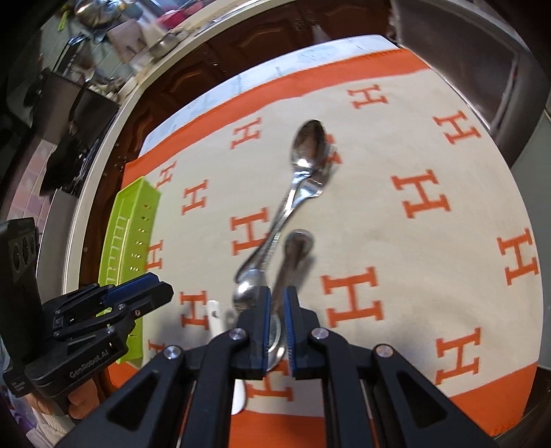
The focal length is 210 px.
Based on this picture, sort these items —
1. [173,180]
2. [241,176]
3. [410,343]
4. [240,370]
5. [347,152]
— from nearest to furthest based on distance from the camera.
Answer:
[240,370] → [410,343] → [347,152] → [241,176] → [173,180]

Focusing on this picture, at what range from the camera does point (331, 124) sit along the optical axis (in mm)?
215

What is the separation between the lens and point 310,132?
0.195 m

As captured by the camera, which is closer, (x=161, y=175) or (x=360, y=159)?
(x=360, y=159)

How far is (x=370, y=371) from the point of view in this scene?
0.062 m

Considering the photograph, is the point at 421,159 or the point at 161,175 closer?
the point at 421,159

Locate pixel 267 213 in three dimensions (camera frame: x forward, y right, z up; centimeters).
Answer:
(21.4, -0.9, 2.4)

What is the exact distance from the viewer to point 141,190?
27.9 cm

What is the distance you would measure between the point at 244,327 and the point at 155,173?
1.273ft

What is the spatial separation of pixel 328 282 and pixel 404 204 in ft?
0.315

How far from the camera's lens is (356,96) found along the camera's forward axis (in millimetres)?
212

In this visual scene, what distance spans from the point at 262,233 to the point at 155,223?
0.206 meters

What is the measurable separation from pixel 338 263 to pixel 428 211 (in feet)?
0.309

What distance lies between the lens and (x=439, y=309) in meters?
0.122

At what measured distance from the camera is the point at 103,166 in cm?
44.2

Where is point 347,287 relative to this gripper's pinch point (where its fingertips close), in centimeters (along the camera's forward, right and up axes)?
(3.2, 5.7, -0.4)

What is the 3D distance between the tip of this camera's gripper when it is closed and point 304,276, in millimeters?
55

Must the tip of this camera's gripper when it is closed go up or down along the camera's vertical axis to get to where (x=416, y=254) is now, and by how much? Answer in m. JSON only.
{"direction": "up", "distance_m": 0.022}

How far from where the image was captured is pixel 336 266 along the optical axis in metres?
0.170

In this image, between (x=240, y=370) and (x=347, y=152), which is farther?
(x=347, y=152)

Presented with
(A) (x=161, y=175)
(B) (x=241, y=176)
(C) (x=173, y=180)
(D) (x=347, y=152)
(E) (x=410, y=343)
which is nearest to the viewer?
(E) (x=410, y=343)

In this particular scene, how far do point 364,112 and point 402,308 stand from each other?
213 millimetres

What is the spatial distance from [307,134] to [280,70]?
0.768 ft

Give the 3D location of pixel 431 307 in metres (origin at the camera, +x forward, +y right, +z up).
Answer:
(0.126, 0.121, -0.054)

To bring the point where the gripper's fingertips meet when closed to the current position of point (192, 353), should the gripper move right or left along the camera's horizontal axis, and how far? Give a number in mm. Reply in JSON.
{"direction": "left", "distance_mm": 34}

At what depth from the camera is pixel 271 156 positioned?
9.27 inches

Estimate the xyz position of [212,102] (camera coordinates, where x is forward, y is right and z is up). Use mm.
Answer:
(364, -135, 284)
